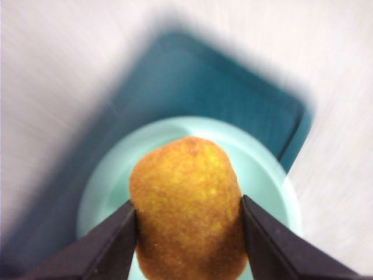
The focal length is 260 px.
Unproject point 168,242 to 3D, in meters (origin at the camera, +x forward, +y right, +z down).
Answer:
(0.105, -0.009, 0.040)

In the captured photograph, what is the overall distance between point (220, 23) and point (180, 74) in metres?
0.063

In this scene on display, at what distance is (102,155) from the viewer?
8.49 inches

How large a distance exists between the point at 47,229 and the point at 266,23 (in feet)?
0.836

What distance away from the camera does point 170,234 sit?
10.4 cm

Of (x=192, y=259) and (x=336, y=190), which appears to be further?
(x=336, y=190)

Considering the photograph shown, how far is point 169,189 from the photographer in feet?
0.355

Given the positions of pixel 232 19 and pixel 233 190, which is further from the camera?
pixel 232 19

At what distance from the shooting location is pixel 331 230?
21.1cm

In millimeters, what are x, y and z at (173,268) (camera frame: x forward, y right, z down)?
(107, -7, 51)

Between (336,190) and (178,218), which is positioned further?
(336,190)

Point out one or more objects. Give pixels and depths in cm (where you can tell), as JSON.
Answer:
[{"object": "bowl", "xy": [274, 169]}, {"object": "yellow-brown fruit", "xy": [187, 210], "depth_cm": 10.5}]

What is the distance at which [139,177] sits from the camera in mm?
116

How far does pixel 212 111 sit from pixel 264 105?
0.045 meters

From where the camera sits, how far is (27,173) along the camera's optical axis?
0.694 ft

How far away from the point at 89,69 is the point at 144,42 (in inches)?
2.12

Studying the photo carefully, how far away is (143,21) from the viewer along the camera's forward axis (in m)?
0.242

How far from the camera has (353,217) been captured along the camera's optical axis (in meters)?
0.214
